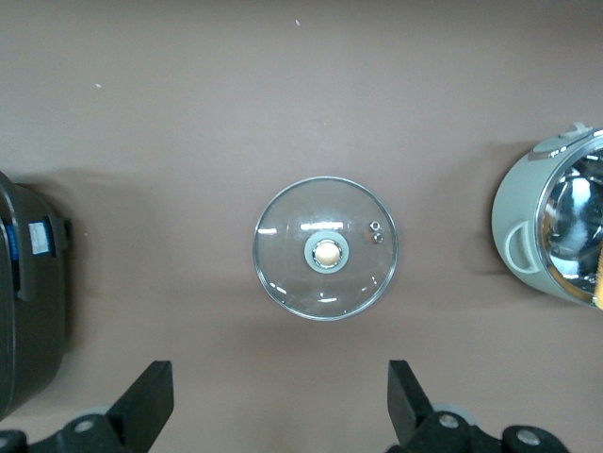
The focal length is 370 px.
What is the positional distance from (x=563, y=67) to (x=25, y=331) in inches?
35.20

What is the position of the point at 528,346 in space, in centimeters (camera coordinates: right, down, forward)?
(38.3, 19.9, 62.0)

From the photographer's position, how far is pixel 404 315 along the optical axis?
617 mm

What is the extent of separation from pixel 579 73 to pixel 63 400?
3.364 feet

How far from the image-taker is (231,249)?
610mm

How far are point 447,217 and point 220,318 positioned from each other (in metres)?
0.415

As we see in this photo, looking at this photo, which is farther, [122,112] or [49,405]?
[49,405]

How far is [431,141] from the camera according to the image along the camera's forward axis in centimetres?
59.0

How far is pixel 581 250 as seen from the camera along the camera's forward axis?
0.522 metres

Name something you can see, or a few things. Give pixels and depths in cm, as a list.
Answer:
- big black rice cooker [28, 293]: 49.2 cm

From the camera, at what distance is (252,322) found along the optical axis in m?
0.621

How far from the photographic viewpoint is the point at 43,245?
20.65 inches

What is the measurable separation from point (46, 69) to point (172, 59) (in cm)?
20.6

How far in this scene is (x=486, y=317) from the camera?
61.6 cm

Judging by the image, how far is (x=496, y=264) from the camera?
607 millimetres

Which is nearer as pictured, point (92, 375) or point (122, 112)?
point (122, 112)

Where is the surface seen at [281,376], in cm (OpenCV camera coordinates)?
(-4.0, 25.1, 62.9)
